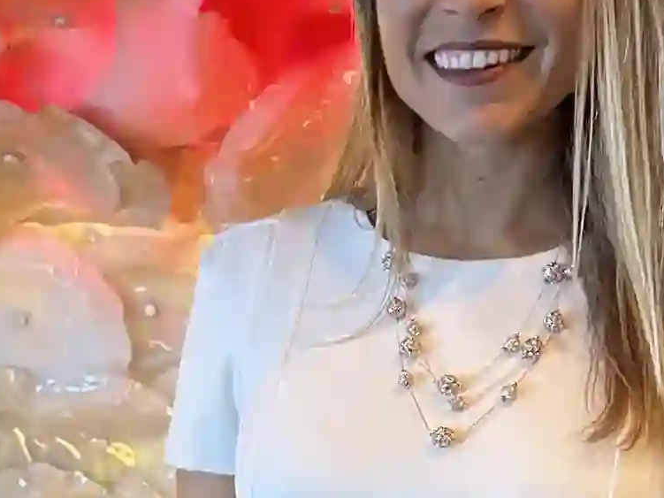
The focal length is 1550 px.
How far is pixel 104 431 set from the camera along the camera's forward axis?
121 cm

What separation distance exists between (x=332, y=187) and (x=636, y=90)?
19cm

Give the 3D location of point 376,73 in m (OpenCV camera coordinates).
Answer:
(0.02, -0.09, 0.80)

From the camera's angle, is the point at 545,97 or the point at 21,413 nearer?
the point at 545,97

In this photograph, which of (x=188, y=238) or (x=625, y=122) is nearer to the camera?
(x=625, y=122)

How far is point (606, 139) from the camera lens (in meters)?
0.70

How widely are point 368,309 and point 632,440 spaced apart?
0.47 ft

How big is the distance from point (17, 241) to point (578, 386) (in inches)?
21.5

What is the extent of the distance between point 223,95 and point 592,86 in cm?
36

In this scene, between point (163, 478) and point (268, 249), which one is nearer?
point (268, 249)

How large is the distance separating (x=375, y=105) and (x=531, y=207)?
10 centimetres

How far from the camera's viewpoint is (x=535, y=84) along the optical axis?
0.71 metres

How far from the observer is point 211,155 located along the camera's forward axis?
3.51ft

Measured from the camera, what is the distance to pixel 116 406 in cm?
119

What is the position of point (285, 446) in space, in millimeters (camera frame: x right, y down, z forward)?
(-22, 94, 739)

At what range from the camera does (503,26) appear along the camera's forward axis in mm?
697

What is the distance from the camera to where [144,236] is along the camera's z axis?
112cm

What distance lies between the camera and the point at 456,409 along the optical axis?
2.36ft

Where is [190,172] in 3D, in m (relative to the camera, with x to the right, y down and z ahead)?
(-0.10, -0.05, 1.09)

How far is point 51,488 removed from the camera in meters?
1.23

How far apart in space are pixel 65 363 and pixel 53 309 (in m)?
0.05
